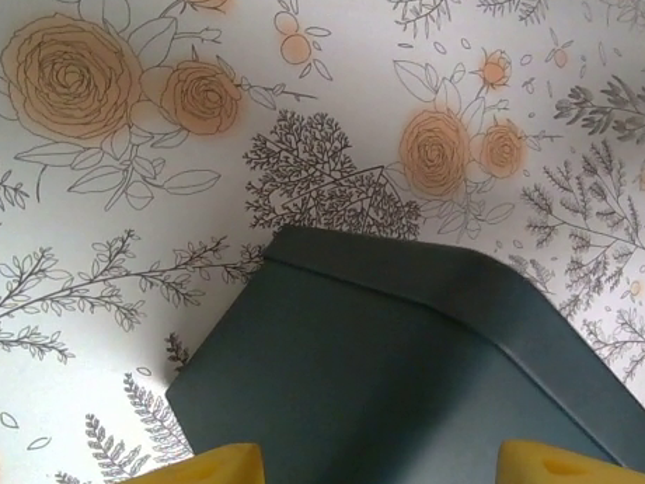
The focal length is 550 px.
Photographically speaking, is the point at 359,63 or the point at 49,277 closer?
the point at 49,277

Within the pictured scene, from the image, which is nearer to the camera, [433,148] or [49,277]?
[49,277]

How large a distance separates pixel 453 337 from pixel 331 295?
48 mm

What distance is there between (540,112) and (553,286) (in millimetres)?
93

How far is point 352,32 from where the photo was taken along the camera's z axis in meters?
0.229

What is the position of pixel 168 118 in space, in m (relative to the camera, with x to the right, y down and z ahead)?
(-0.054, -0.043, 0.200)

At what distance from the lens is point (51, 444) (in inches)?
7.40

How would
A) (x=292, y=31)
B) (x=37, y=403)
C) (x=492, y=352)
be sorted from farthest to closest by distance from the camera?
(x=292, y=31)
(x=37, y=403)
(x=492, y=352)

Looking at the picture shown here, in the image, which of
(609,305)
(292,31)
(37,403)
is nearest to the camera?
(37,403)

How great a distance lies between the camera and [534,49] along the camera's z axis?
27.4cm

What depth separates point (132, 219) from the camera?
196 millimetres

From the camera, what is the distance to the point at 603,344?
311mm

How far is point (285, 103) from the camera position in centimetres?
21.8

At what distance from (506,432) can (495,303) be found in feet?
0.088

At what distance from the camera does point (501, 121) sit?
0.875 ft

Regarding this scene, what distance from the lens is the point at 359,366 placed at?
0.117m

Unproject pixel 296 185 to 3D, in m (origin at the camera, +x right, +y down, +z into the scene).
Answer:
(-0.010, -0.022, 0.222)

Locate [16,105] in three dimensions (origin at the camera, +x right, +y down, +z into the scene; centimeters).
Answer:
(-9.5, -4.2, 18.0)

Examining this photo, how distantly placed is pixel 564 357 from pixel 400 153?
5.78 inches

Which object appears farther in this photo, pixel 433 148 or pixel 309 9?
pixel 433 148

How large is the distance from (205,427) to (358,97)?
0.144 meters

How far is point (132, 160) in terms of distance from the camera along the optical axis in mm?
195

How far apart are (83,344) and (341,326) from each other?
0.342 feet
